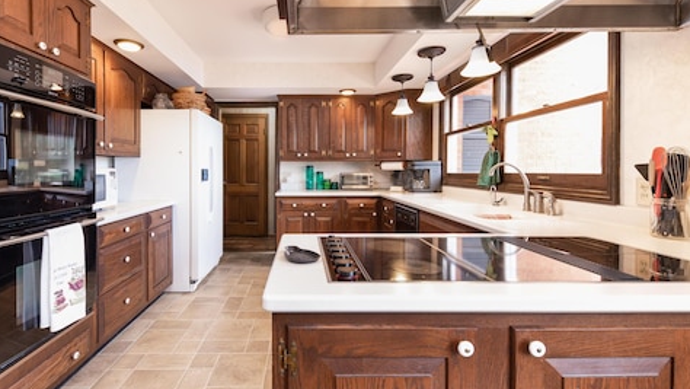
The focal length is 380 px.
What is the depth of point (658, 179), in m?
1.514
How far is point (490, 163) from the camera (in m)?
3.029
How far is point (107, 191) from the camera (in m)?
2.852
